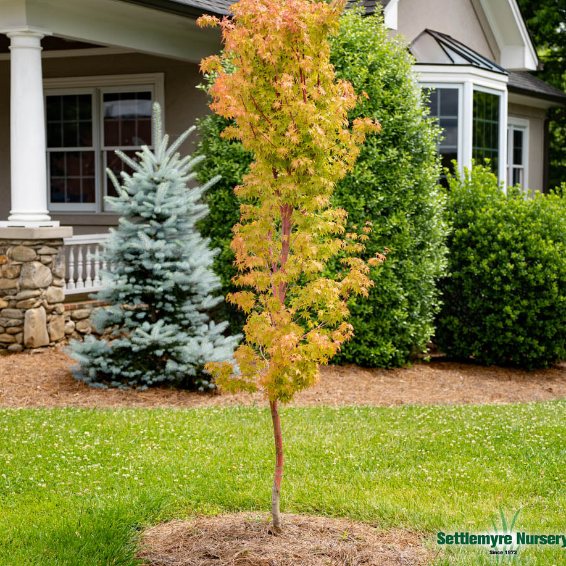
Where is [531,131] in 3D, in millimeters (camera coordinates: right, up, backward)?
(5245, 3202, -16988)

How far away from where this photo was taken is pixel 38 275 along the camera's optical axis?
8645mm

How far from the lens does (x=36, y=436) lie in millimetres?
5751

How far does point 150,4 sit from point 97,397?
462 cm

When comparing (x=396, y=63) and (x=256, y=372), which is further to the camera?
(x=396, y=63)

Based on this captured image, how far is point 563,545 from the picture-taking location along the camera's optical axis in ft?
13.2

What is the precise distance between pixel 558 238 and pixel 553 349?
4.36 ft

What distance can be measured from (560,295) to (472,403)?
244 cm

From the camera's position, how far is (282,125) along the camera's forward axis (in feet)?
12.9

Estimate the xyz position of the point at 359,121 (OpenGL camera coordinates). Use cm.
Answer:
(40, 84, -420)

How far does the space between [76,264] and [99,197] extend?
1.09 m

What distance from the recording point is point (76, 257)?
11.9 meters

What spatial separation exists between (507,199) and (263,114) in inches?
258

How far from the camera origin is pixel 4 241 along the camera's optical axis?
28.6 ft

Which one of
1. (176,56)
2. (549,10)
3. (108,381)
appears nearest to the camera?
(108,381)

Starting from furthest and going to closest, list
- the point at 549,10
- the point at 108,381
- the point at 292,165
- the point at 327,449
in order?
1. the point at 549,10
2. the point at 108,381
3. the point at 327,449
4. the point at 292,165

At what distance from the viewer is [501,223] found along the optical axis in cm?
953

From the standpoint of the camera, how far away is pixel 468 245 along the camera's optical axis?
9.80 m

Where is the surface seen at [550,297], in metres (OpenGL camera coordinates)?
(3.14, -0.17, -9.45)

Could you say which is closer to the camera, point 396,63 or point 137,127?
point 396,63

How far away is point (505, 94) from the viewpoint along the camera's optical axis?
486 inches

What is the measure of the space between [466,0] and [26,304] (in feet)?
29.6

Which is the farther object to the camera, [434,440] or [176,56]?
[176,56]
